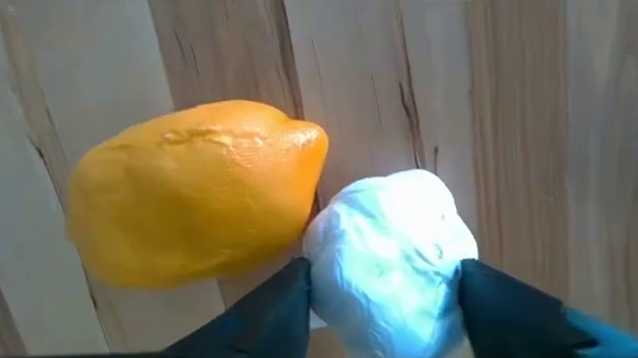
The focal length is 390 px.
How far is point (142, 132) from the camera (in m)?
0.094
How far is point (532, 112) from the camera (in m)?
0.125
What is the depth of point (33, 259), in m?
0.147
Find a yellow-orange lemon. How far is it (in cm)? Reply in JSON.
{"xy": [191, 190], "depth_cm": 9.0}
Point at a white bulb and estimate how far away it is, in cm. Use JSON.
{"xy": [389, 242], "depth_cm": 9.9}
